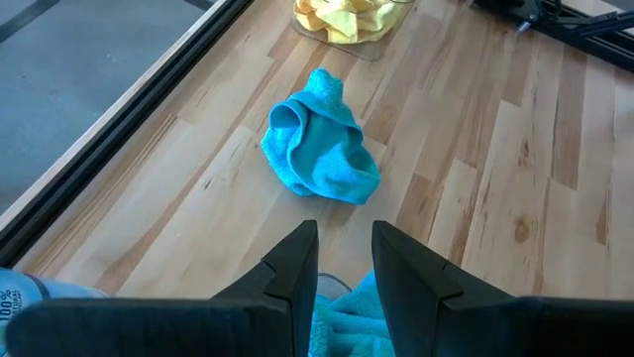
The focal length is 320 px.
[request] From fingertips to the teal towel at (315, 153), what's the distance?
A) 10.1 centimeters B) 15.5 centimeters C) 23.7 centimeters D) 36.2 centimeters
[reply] C
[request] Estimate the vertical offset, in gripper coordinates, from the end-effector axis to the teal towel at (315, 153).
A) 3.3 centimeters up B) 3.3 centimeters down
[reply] B
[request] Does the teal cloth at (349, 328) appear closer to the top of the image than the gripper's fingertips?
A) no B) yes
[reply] A
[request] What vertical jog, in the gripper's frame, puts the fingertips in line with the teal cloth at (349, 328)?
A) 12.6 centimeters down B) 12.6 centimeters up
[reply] A
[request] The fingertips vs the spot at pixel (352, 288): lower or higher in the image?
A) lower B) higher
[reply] B
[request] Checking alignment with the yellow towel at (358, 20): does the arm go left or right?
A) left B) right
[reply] B
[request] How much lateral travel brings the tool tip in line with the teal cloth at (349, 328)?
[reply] 1.1 centimeters right
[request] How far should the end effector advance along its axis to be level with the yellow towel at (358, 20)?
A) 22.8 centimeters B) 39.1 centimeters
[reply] B
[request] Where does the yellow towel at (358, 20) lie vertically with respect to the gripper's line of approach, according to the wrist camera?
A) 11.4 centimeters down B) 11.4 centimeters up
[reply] B
